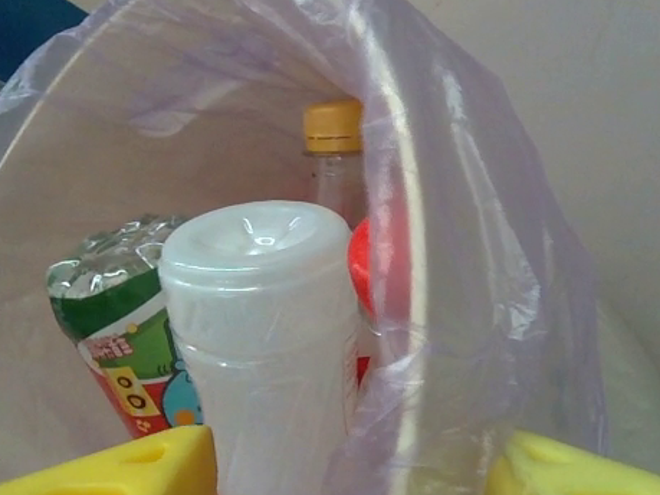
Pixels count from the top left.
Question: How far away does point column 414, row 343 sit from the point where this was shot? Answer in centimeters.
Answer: 9.2

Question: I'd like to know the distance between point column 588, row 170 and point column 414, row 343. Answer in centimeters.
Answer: 34.5

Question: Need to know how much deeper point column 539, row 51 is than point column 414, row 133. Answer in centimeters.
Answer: 33.8

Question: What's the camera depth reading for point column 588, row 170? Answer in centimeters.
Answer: 38.7

